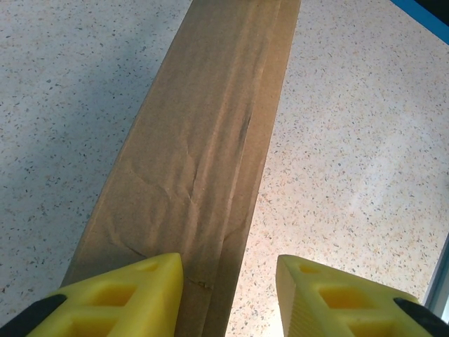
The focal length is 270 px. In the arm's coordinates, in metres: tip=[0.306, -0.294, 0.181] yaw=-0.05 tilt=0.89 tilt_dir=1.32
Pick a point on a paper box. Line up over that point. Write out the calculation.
Paper box: pixel (210, 126)
Spot straight below the gripper: (225, 268)
Gap right in the image: about -0.007 m
Gap up in the image: about 0.057 m
Image right, in the arm's axes = (cos(yaw), sin(yaw)) = (cos(-0.05), sin(-0.05)) = (0.999, -0.050)
Image up, in the arm's axes = (-sin(yaw), cos(yaw)) = (0.050, 0.999)
Move = gap right * image right + gap up * image up = -0.007 * (0.999, -0.050) + 0.057 * (0.050, 0.999) = (-0.004, 0.057) m
Goal = tip + move = (0.306, -0.294) + (-0.004, 0.057) = (0.302, -0.237) m
Distance to move = sqrt((-0.004)^2 + 0.057^2) = 0.057 m
Lined up already (within 0.02 m)? 0.057 >= 0.02, so no
